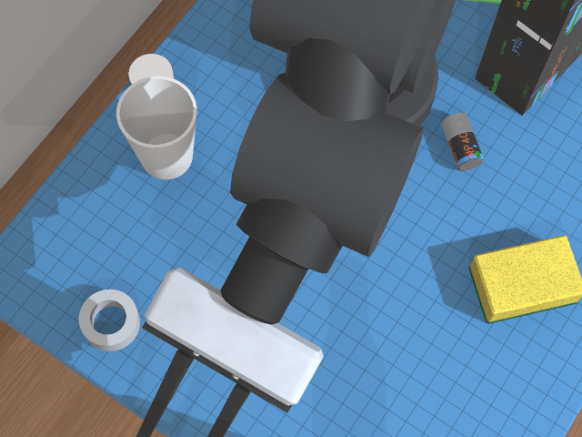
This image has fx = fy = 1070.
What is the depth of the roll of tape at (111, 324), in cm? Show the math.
Physical size: about 5.5 cm
Edge pixels: (95, 292), (123, 347)
Apparent size = sqrt((123 - 95)^2 + (347 - 292)^2) = 62 px
Depth = focal length * physical size / apparent size = 1070 * 5.5 / 62 = 94.9 cm
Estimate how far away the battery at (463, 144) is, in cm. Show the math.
Physical size: about 5.5 cm
Edge pixels: (452, 115), (472, 169)
Apparent size = sqrt((472 - 452)^2 + (169 - 115)^2) = 58 px
Depth = focal length * physical size / apparent size = 1070 * 5.5 / 58 = 101.5 cm
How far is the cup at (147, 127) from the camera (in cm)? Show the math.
Physical size: about 6.7 cm
Edge pixels: (120, 127), (195, 127)
Apparent size = 195 - 120 = 75 px
Depth = focal length * physical size / apparent size = 1070 * 6.7 / 75 = 95.6 cm
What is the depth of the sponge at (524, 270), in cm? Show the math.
Physical size: about 6.2 cm
Edge pixels: (518, 245), (534, 312)
Apparent size = sqrt((534 - 518)^2 + (312 - 245)^2) = 69 px
Depth = focal length * physical size / apparent size = 1070 * 6.2 / 69 = 96.1 cm
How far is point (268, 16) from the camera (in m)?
0.744
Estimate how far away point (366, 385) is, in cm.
94.4
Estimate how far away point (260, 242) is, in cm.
75.3
